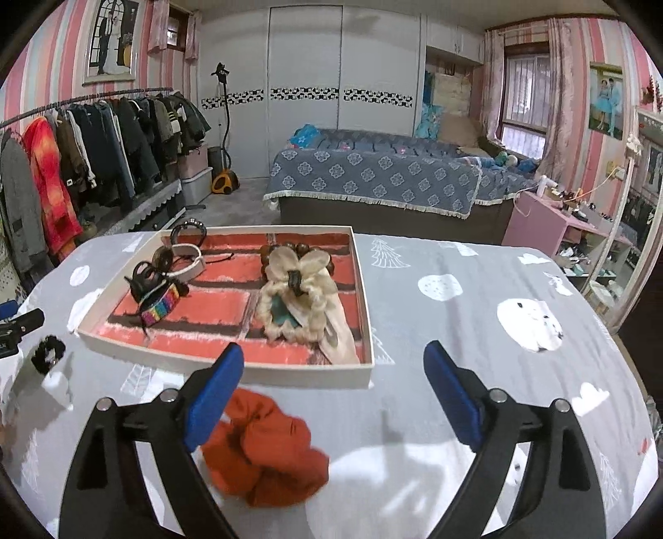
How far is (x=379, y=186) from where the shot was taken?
4.683 feet

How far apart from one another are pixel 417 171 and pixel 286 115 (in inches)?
92.10

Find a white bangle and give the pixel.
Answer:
[189, 261]

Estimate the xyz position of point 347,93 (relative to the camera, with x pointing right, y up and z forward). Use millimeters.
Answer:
(202, 2276, 2686)

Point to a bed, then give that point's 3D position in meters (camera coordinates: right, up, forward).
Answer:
(373,183), at (0.242, 0.520, 1.416)

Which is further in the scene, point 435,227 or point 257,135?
point 257,135

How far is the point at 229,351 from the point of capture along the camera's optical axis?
0.101 meters

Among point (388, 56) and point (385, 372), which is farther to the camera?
point (388, 56)

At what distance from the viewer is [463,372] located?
0.081 m

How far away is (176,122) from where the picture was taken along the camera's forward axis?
1601 millimetres

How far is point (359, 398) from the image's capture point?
0.634 ft

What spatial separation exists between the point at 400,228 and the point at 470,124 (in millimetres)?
2603

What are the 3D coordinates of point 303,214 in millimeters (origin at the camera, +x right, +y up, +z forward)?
(-173, 353, 1544)

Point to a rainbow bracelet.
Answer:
(160, 309)

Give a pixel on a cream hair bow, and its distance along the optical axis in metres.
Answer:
(298,290), 0.235 metres

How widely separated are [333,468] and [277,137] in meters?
3.529

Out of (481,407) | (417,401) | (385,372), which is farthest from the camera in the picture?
(385,372)

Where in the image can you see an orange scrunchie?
[265,452]

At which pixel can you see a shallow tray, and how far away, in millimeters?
[228, 304], 279 millimeters

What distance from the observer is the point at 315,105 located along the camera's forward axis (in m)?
2.785

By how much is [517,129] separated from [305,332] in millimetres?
3579

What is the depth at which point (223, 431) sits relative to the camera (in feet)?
0.439

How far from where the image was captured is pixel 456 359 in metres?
0.217
